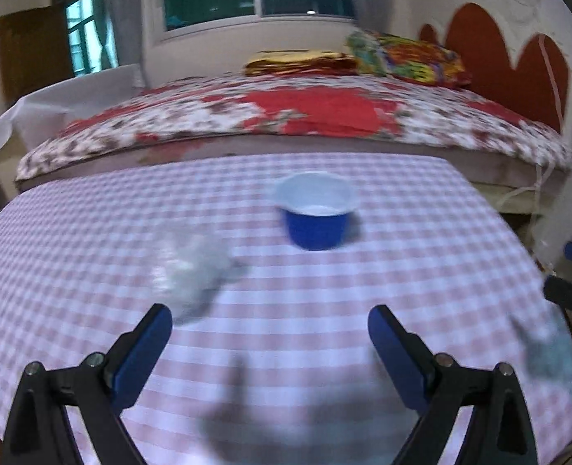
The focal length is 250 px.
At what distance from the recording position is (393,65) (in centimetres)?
101.2

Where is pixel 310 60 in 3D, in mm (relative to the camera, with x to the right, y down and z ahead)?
(117, -739, 899)

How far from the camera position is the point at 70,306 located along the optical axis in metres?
0.194

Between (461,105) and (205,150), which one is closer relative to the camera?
(205,150)

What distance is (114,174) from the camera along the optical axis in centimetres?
44.1

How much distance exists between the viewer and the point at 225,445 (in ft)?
0.387

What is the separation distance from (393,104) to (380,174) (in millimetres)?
212

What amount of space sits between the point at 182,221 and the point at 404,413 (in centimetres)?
31.3

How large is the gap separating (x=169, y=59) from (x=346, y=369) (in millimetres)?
2278

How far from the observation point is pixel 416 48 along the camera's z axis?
3.117 feet

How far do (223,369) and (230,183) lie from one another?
10.87 inches

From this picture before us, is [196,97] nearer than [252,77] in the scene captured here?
Yes

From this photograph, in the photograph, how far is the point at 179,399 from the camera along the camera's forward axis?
0.465ft

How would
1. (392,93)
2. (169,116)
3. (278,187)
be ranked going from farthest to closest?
(392,93) → (169,116) → (278,187)

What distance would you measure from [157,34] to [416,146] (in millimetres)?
2189

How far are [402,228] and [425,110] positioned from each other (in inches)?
14.36

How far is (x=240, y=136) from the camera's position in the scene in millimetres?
457

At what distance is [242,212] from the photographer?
0.314 metres

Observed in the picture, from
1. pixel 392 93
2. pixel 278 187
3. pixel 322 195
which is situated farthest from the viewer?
pixel 392 93

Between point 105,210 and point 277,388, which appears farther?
point 105,210

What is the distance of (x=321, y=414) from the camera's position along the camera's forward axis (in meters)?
0.136

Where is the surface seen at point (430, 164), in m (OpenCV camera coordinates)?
(0.275, -0.127, 0.408)

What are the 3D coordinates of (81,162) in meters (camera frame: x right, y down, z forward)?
(-0.509, -0.182, 0.460)
